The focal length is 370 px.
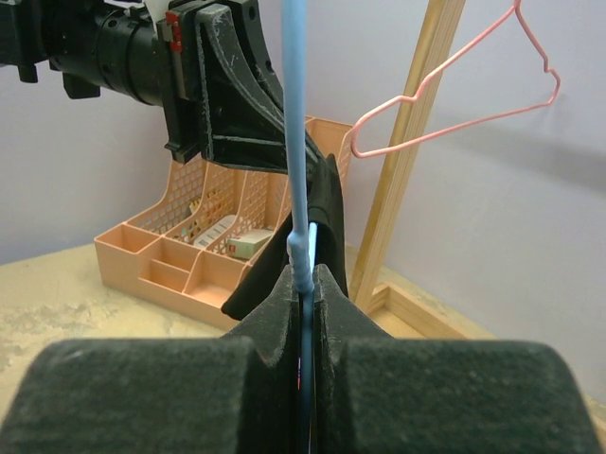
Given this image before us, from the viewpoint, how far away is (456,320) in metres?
0.673

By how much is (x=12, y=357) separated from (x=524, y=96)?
31.57 inches

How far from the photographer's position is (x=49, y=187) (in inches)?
26.12

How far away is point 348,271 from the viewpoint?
0.768 metres

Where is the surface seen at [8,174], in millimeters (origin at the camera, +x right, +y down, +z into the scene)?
(-504, -96, 616)

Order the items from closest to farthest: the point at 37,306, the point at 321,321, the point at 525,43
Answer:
the point at 321,321
the point at 525,43
the point at 37,306

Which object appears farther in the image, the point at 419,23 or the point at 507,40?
the point at 419,23

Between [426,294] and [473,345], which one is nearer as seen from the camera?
[473,345]

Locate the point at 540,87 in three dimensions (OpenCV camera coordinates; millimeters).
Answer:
(332, -208, 527)

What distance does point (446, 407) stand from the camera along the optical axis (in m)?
0.030

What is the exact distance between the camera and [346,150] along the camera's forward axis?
66.5cm

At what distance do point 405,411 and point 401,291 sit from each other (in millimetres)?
634

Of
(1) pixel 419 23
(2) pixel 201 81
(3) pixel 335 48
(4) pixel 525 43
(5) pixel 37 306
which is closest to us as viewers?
(2) pixel 201 81

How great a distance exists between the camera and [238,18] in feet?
0.713

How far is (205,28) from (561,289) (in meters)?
0.604

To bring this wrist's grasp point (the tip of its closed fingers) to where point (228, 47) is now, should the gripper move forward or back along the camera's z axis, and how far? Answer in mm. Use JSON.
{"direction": "forward", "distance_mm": 61}

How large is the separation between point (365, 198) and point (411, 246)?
145 mm

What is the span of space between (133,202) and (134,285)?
250 millimetres

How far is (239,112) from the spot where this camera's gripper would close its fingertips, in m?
0.138

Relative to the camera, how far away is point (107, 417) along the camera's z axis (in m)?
0.030

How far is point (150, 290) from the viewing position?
1.946 ft

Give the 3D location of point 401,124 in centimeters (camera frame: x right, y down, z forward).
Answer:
(10.7, -12.4, 42.7)

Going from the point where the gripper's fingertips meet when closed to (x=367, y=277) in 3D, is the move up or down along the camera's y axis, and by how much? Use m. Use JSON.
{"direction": "down", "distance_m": 0.050}

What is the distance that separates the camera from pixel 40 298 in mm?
582

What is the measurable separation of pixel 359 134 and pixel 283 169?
0.558 m

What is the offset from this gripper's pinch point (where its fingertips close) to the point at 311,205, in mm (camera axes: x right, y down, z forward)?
(3, -30, 54)

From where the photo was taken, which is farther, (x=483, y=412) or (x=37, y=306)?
(x=37, y=306)
